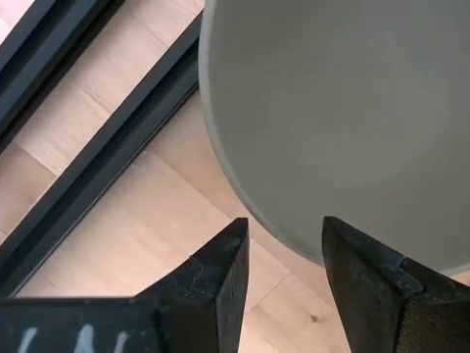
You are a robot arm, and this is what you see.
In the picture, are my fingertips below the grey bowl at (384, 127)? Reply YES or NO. YES
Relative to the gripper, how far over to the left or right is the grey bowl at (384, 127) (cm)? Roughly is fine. right 5
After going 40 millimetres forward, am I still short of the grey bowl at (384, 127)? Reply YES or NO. YES
